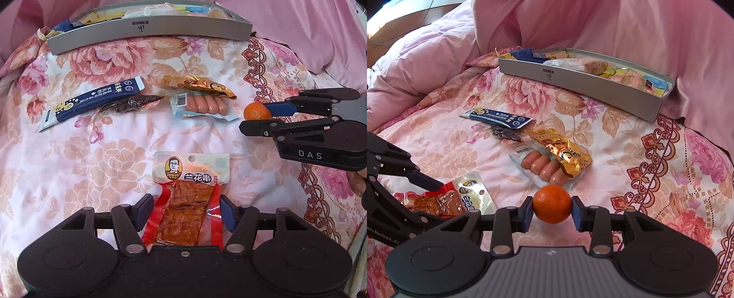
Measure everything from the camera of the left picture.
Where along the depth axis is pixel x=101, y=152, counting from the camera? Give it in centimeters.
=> 18.0 centimeters
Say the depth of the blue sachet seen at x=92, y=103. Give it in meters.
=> 0.201 meters
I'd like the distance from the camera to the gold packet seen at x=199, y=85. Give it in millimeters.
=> 218 millimeters
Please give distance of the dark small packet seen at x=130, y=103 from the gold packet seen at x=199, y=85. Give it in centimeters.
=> 9.5 centimeters
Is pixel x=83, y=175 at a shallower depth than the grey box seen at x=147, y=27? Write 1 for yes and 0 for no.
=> 1
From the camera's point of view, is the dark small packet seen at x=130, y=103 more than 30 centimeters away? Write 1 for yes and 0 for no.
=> 0
